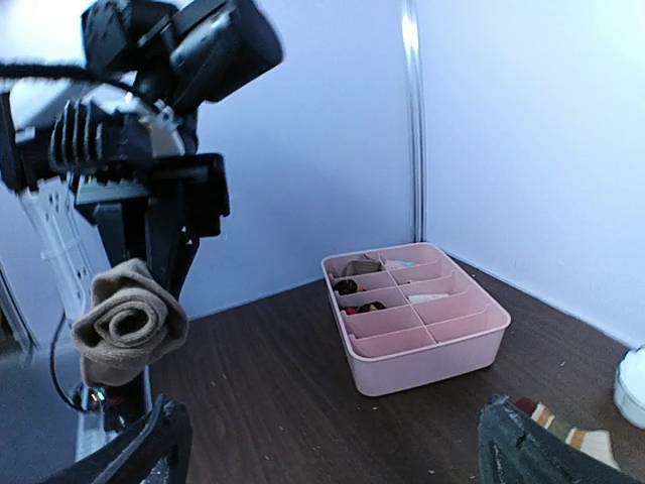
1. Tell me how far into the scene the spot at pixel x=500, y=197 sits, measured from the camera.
667 mm
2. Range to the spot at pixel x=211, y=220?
219 mm
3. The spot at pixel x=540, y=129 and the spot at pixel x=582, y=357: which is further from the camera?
the spot at pixel x=540, y=129
